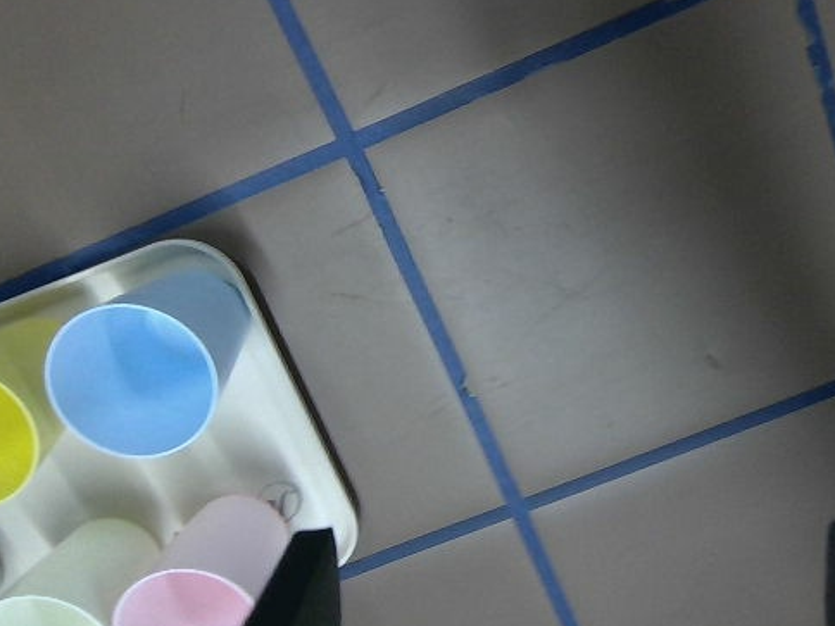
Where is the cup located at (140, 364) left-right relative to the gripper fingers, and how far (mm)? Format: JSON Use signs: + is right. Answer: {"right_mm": -204}
